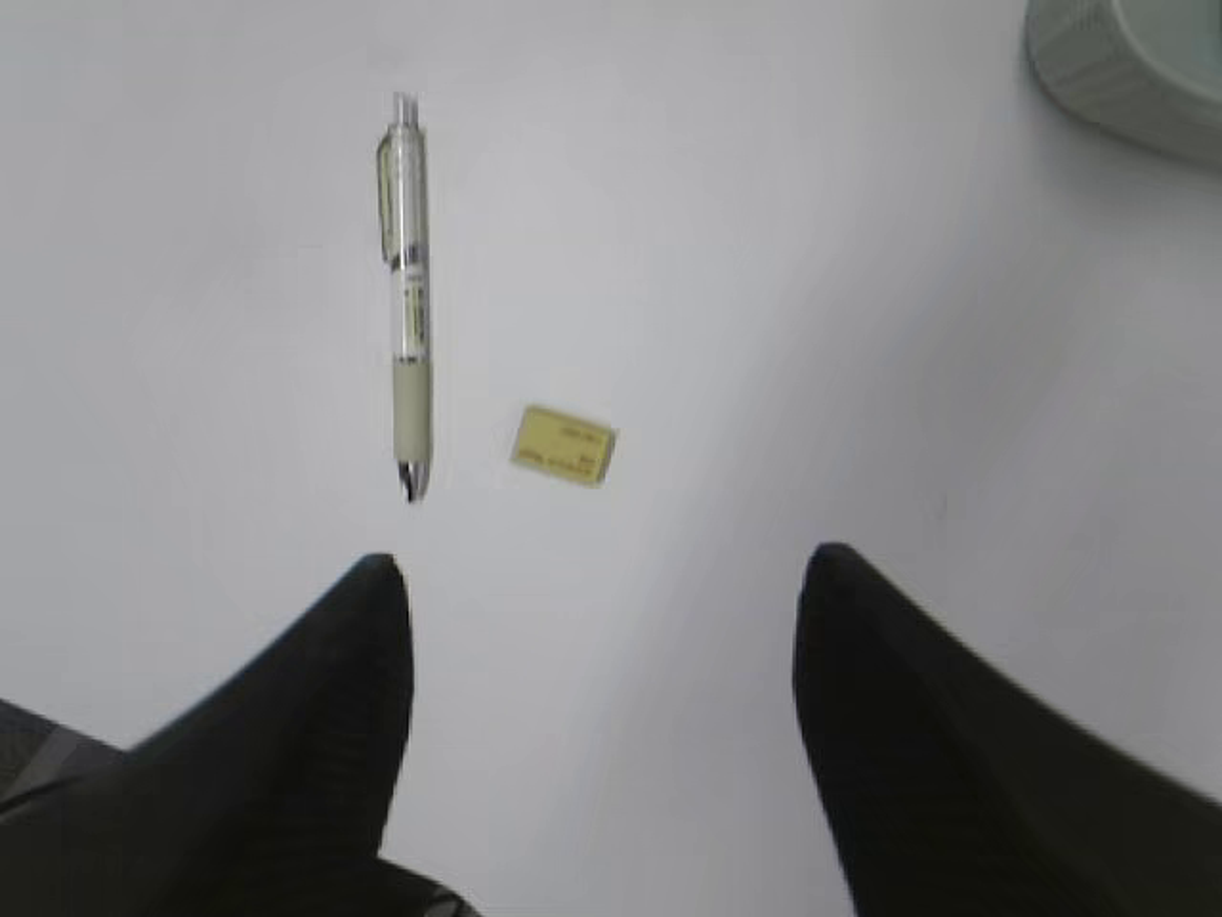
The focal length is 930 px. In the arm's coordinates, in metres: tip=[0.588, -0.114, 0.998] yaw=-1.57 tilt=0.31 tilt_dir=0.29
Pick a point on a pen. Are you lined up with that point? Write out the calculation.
Pen: pixel (401, 151)
Where the gripper would land: (650, 415)
Error right in the image ≈ -0.084 m
Error up in the image ≈ 0.091 m
Image right, in the arm's axes = (cos(yaw), sin(yaw)) = (cos(-1.57), sin(-1.57)) = (0.001, -1.000)
Image up, in the arm's axes = (-sin(yaw), cos(yaw)) = (1.000, 0.001)
Move = error right * image right + error up * image up = -0.084 * (0.001, -1.000) + 0.091 * (1.000, 0.001) = (0.091, 0.084) m
Goal = tip + move = (0.588, -0.114) + (0.091, 0.084) = (0.679, -0.030) m
Distance to move = sqrt(0.091^2 + 0.084^2) = 0.124 m
Lined up (within 0.02 m)? 0.124 >= 0.02, so no
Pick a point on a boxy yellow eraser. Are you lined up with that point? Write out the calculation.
Boxy yellow eraser: pixel (566, 447)
Where the gripper would land: (650, 415)
Error right in the image ≈ -0.029 m
Error up in the image ≈ -0.010 m
Image right, in the arm's axes = (cos(yaw), sin(yaw)) = (cos(-1.57), sin(-1.57)) = (0.001, -1.000)
Image up, in the arm's axes = (-sin(yaw), cos(yaw)) = (1.000, 0.001)
Move = error right * image right + error up * image up = -0.029 * (0.001, -1.000) + (-0.010) * (1.000, 0.001) = (-0.010, 0.029) m
Goal = tip + move = (0.588, -0.114) + (-0.010, 0.029) = (0.578, -0.085) m
Distance to move = sqrt((-0.010)^2 + 0.029^2) = 0.031 m
Lined up (within 0.02 m)? 0.031 >= 0.02, so no
